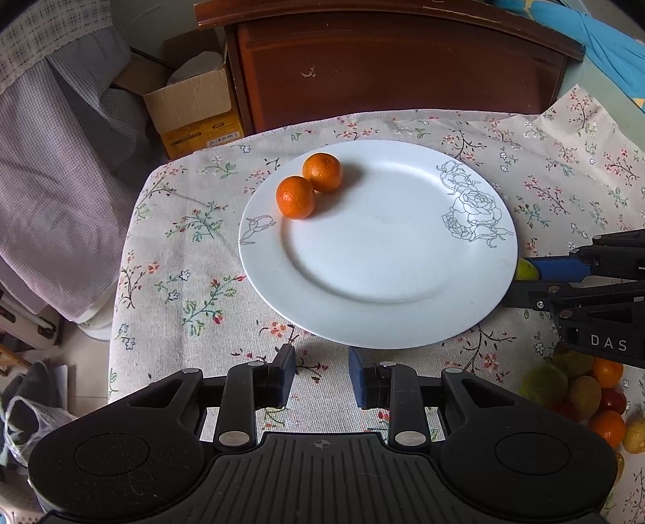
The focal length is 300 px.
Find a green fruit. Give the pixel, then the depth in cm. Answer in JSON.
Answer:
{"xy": [525, 271], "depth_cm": 17.5}

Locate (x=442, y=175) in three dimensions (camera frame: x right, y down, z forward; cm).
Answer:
(10.7, -9.3, 24.7)

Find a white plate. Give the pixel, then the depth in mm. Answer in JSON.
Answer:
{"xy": [378, 314], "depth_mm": 176}

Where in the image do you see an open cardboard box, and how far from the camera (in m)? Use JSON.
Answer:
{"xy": [194, 108], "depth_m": 0.354}

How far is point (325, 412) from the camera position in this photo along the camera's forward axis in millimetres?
156

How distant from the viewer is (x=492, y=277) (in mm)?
184

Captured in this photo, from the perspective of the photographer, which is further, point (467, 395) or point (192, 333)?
point (192, 333)

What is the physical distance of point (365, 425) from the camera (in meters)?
0.150

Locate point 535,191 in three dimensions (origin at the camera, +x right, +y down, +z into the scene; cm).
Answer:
(22.6, -9.3, 25.4)

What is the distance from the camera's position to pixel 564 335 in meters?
0.112

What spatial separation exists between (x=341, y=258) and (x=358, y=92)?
0.206m

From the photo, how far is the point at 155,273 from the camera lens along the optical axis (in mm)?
209

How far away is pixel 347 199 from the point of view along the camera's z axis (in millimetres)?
240

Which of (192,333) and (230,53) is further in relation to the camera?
(230,53)

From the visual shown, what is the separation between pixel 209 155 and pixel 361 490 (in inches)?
12.44

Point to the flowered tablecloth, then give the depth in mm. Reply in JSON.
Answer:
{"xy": [189, 257], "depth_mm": 219}

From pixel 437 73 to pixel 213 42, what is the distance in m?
0.514

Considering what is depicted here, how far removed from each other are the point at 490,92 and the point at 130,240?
0.453m

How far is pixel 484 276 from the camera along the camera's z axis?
0.186 metres

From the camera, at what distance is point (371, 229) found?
221 mm

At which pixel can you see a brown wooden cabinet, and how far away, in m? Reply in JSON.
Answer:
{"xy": [395, 73], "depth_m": 0.266}

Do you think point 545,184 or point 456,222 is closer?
point 456,222
